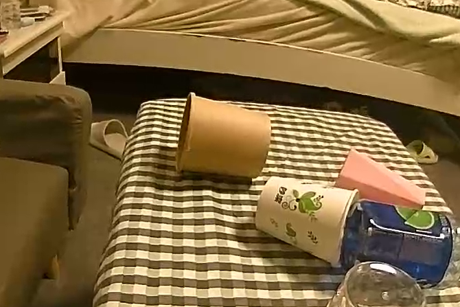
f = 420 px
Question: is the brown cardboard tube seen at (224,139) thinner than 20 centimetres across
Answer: Yep

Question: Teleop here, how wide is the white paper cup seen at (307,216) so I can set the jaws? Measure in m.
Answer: Around 0.056 metres

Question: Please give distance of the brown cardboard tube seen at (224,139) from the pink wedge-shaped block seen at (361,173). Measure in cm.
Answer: Around 14.3 centimetres

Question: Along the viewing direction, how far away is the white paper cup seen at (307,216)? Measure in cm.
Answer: Around 34.4 centimetres

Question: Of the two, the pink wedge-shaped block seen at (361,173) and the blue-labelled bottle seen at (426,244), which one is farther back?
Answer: The pink wedge-shaped block

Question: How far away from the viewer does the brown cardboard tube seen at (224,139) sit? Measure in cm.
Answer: Around 41.8 centimetres

